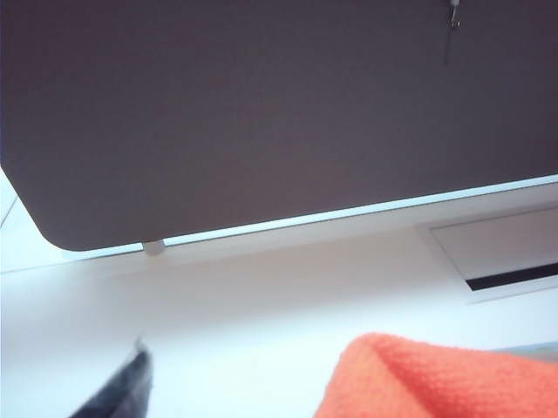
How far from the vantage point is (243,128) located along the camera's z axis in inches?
14.78

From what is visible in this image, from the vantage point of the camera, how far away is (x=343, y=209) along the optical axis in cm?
46.4

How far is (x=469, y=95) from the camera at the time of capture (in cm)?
39.8

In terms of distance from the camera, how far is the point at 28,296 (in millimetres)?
419

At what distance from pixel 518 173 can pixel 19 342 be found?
56.6cm

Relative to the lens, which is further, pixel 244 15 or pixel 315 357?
pixel 315 357

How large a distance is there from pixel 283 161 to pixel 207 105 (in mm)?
96

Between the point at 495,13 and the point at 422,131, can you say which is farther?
the point at 422,131

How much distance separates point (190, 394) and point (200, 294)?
4.08 inches

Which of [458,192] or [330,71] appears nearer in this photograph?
[330,71]

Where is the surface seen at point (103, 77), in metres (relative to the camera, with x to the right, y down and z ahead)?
(-0.149, -0.108, 0.324)

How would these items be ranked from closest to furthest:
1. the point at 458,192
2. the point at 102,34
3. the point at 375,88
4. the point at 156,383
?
the point at 102,34
the point at 156,383
the point at 375,88
the point at 458,192

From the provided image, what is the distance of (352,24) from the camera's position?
0.335m

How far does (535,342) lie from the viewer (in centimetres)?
34.2

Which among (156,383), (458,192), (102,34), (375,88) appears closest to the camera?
(102,34)

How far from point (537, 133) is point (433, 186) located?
0.407 feet

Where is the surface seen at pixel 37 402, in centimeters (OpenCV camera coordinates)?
(-20.6, 16.0, 32.7)

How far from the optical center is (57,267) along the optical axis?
1.476 ft

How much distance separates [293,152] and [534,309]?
0.891 feet

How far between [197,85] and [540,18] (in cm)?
31.6

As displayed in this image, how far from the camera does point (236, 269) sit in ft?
1.416

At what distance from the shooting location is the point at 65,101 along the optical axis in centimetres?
33.0

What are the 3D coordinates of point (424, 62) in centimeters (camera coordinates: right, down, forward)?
(12.7, -13.7, 36.8)
